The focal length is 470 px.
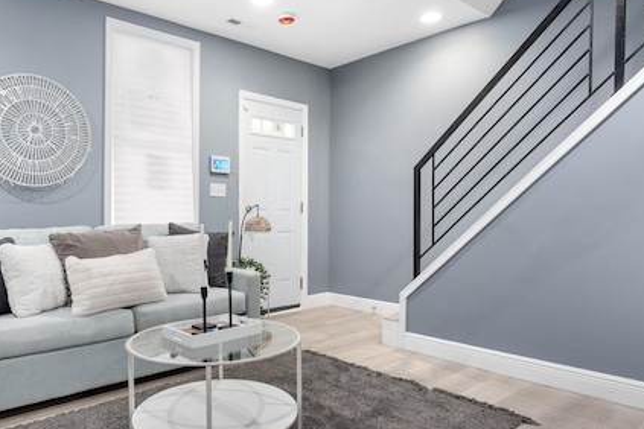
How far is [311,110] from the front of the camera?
5.42 meters

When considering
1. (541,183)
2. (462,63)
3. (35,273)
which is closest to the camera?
(35,273)

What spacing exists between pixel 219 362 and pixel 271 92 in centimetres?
367

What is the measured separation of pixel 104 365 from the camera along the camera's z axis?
8.51 ft

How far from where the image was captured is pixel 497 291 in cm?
335

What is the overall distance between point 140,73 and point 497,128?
309 centimetres

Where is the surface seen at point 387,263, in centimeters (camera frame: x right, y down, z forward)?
(66, 52, 503)

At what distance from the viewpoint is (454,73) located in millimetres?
4582

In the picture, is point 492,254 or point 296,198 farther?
point 296,198

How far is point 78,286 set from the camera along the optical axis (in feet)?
8.44

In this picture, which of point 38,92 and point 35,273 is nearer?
point 35,273

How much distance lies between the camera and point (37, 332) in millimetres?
2336

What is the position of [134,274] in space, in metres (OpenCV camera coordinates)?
(-1.16, 0.37, 2.78)

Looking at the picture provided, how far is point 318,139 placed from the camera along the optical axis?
5.51m

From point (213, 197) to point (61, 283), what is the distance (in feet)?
6.28

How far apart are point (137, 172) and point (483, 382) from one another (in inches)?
119

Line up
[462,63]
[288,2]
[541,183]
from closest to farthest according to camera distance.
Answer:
[541,183]
[288,2]
[462,63]

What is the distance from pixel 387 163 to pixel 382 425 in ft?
10.4

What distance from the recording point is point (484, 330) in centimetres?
340

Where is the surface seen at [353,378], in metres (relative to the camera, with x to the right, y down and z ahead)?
(0.19, 1.04, 2.99)

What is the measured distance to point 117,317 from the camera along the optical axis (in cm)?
266

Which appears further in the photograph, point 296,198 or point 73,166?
point 296,198

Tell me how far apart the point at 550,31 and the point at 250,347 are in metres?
3.48
